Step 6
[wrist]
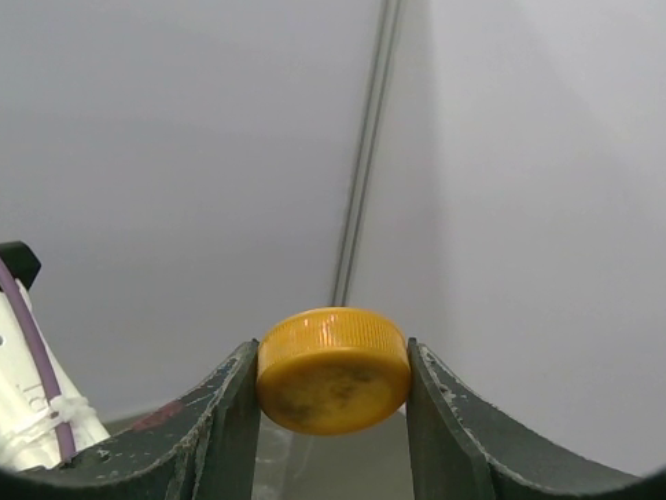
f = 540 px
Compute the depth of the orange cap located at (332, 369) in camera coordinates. 4.7 in.
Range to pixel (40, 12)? 26.7 in.
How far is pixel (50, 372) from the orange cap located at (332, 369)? 8.5 in.
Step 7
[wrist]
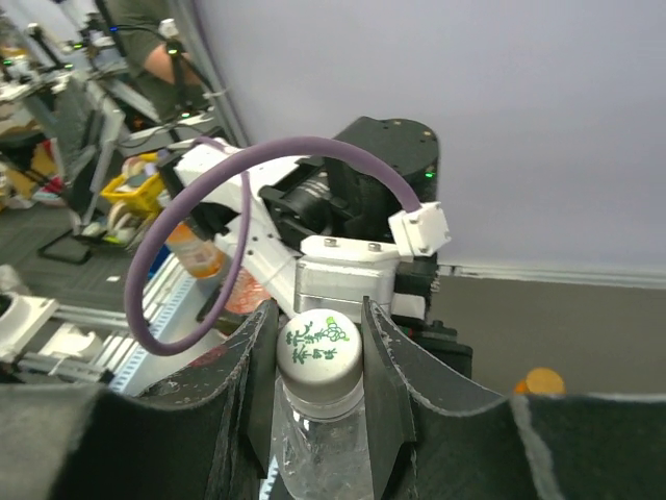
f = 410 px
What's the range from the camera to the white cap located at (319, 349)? 5.1 in.
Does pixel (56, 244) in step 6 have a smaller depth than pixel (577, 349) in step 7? No.
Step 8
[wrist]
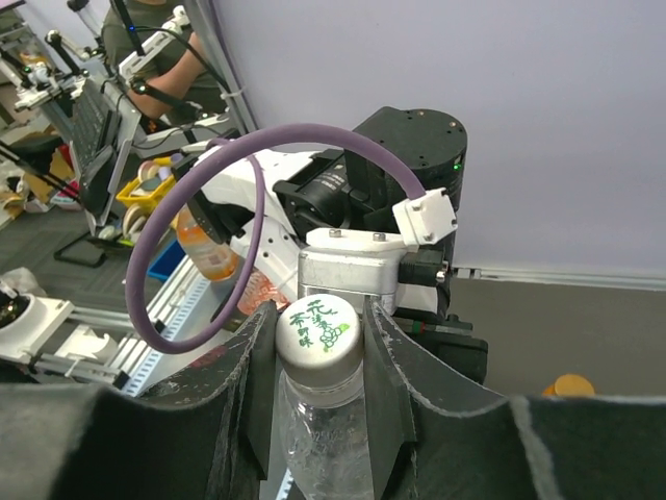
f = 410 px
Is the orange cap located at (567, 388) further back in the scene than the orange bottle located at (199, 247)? No.
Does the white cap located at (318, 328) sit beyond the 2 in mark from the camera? Yes.
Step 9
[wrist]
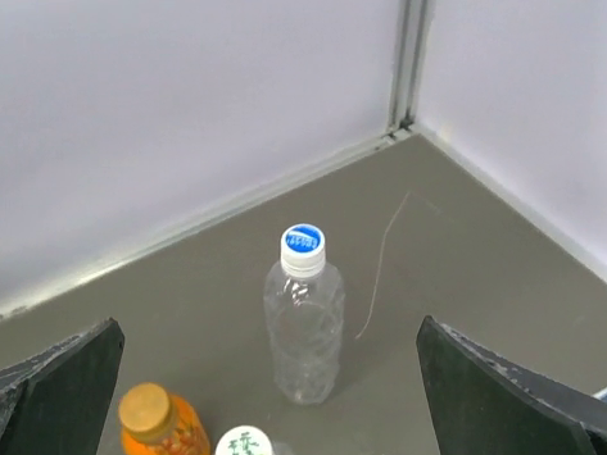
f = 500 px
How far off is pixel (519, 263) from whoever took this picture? 23.3 in.
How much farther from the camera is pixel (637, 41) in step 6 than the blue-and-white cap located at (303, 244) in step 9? 13.2 in.
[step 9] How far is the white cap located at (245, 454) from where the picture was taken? 9.6 in.
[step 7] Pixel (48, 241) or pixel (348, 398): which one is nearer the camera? Pixel (348, 398).
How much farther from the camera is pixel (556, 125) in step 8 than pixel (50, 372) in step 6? 11.3 in.
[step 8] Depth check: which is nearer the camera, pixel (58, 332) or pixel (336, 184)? Pixel (336, 184).
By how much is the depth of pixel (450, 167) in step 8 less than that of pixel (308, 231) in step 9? 5.1 in.
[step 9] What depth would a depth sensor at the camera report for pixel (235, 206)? 26.7 in.
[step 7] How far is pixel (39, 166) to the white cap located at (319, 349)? 149.1 in.
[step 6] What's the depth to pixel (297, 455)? 32.4 in.
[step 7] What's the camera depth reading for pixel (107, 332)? 33.6 in.
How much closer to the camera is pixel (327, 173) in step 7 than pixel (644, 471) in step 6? 16.8 in.
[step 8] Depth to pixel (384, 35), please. 21.8 in.
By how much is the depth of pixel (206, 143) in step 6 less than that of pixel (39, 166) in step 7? 87.8 in.
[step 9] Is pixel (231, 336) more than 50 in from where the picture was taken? No.
